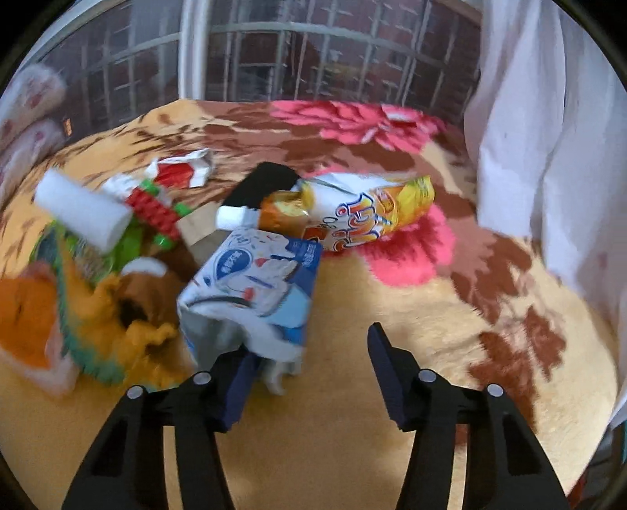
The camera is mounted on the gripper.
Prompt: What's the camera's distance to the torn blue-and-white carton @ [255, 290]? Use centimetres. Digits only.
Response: 10.4

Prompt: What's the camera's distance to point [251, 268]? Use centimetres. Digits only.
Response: 11.3

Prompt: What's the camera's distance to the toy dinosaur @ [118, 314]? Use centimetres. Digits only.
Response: 9.4

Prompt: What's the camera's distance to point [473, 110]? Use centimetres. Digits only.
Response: 26.4

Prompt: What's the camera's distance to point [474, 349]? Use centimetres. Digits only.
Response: 14.2

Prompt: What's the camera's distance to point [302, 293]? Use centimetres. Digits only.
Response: 11.0

